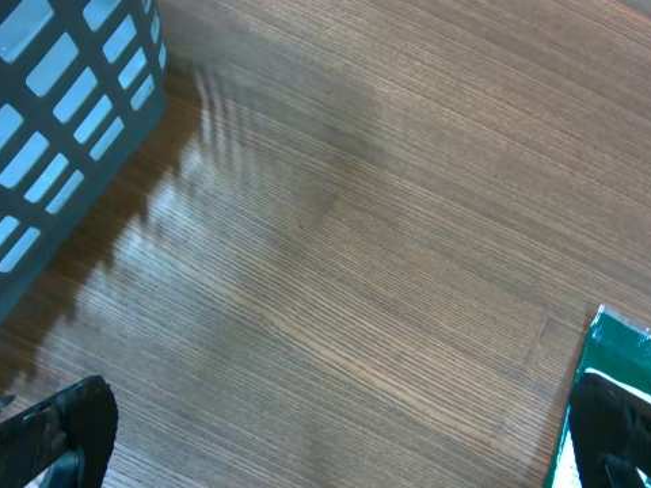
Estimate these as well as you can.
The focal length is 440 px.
1. Relative to the camera, is the surface at [593, 44] nearer than the surface at [4, 176]? Reply YES or NO.
NO.
2. what's the real distance the surface at [4, 176] to the surface at [88, 269]
Answer in centimetres.
10.3 centimeters.
3. How much distance separates the camera from the surface at [597, 372] in centimetres?
28.0 centimeters.
4. How far is the surface at [292, 449] from me, looking through this camera in centimetres?
26.0 centimeters.
5. distance from camera to the surface at [239, 99] in centimetres?
31.8 centimeters.
6. Less than 10 centimeters between the lens and the surface at [182, 229]? Reply YES or NO.
NO.
7. From the viewpoint of this shot, is the surface at [88, 269] under 40 centimeters away? Reply YES or NO.
YES.
8. distance the surface at [292, 449] and the surface at [593, 44]
Answer in centimetres.
38.4 centimeters.
